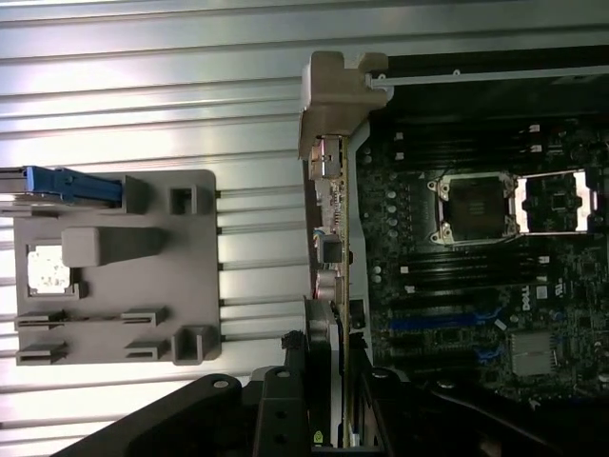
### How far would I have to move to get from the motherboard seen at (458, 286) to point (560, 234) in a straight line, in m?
I get 0.126 m.

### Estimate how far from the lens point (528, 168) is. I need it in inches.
Maybe 15.6 in.

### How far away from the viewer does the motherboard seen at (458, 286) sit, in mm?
About 398 mm from the camera.

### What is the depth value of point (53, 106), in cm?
Maybe 41.0 cm.

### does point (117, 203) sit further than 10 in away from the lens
yes

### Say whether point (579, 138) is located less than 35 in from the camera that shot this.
yes

